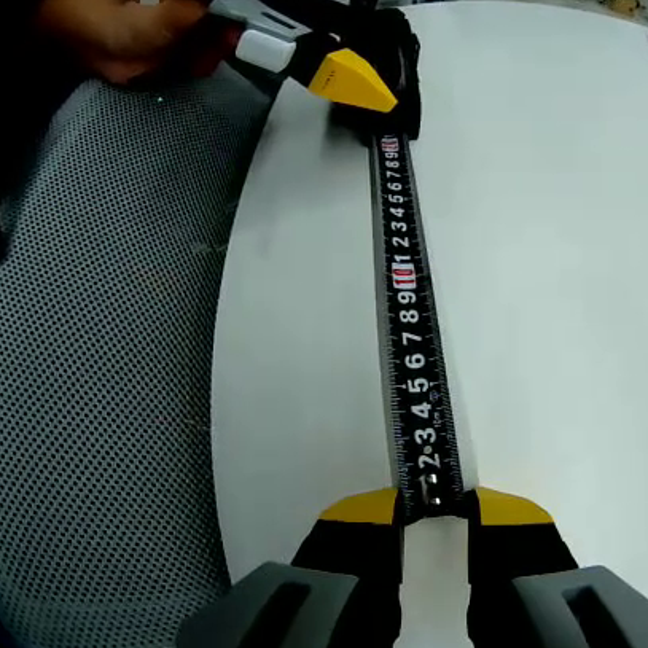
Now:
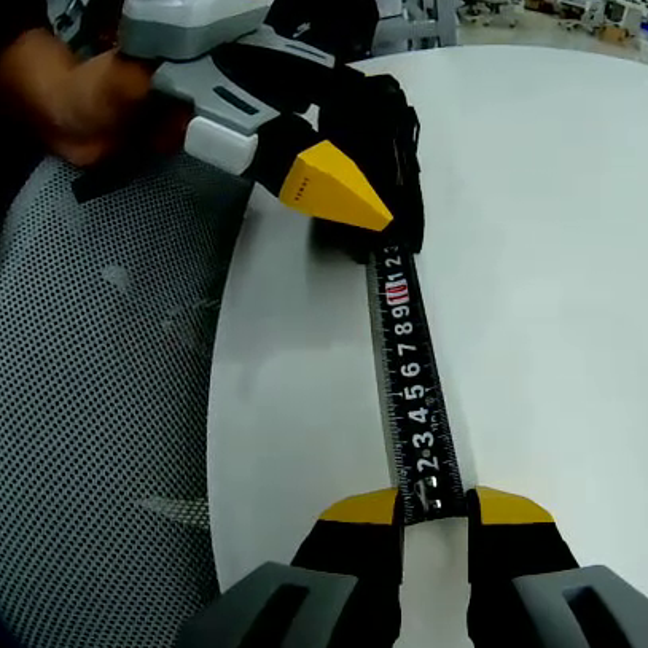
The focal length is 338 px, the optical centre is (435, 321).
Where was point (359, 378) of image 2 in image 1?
[361, 233]
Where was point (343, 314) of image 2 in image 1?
[351, 189]
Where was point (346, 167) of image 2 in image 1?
[363, 65]
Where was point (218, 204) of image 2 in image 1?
[239, 123]
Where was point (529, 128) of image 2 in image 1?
[520, 65]
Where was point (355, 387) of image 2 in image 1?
[358, 240]
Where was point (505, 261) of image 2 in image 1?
[491, 154]
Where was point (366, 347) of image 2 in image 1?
[370, 211]
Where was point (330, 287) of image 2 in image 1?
[341, 171]
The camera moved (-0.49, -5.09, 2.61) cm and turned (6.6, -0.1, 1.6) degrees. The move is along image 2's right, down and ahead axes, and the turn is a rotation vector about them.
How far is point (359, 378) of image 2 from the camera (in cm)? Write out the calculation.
Match in image 1: (361, 233)
Lens distortion: small
With the camera's turn undone = (361, 233) rotated by (-6.6, 0.1, -1.6) degrees = (361, 276)
Disparity in y = 276 − 378 = -102 px
Pixels from centre = 276 − 321 = -45 px
Depth = (focal length × move down − pixels from centre × move ahead) ÷ disparity = (338 × (-5.09) − (-45) × 2.61) ÷ (-102) = (-1720.42 − (-117.45)) ÷ (-102) = -1602.97 ÷ (-102) = 15.7 cm
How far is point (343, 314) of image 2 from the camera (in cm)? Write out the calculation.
Match in image 1: (351, 189)
Lens distortion: too large to triangulate
Depth by eye ≈ 16.5 cm
